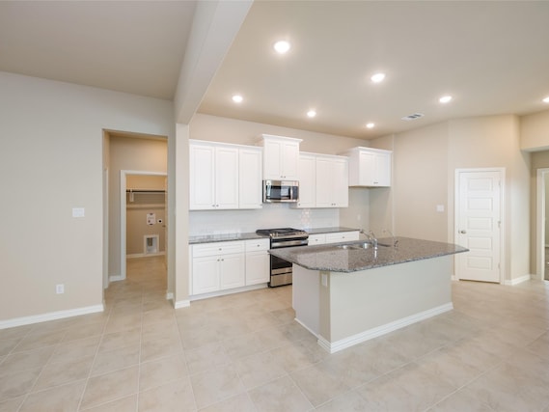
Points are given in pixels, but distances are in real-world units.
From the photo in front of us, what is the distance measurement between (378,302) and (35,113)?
4645mm

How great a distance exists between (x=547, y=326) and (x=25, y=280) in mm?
6235

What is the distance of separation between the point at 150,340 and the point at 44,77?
3.40 m

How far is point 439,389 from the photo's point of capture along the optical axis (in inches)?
75.8

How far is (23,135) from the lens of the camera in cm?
286

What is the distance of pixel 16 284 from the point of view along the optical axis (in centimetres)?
285

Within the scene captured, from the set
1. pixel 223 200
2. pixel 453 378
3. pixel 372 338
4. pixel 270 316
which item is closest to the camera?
pixel 453 378

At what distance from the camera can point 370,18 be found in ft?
6.68

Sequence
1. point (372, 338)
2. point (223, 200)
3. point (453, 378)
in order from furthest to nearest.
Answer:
point (223, 200) → point (372, 338) → point (453, 378)

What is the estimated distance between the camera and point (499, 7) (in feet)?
6.38

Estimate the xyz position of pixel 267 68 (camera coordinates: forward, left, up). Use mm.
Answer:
(2786, 79, 1578)

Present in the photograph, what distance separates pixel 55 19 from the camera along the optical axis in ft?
6.62

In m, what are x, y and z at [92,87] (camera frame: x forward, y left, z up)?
(3.19, 2.44, 1.59)

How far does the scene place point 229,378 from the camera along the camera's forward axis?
2.02 m

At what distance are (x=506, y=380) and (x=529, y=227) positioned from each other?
404cm

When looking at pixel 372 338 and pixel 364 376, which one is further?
pixel 372 338

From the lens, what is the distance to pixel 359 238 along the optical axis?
537 cm

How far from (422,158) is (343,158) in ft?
5.11

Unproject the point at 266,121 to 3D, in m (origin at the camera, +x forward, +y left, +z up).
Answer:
(4.58, 0.15, 1.61)

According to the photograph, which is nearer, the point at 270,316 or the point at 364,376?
the point at 364,376

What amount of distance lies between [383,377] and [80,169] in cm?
409

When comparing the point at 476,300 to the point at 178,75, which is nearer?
the point at 178,75

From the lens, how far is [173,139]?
3.67 metres
